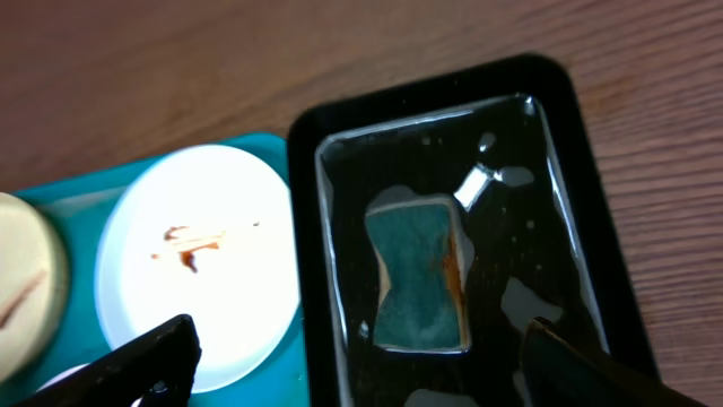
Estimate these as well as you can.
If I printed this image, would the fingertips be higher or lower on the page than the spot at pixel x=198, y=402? higher
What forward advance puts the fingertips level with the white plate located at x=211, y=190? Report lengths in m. 0.209 meters
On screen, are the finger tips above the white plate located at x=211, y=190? no
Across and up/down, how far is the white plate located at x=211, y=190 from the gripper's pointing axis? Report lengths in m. left: 0.124 meters, down: 0.047 meters
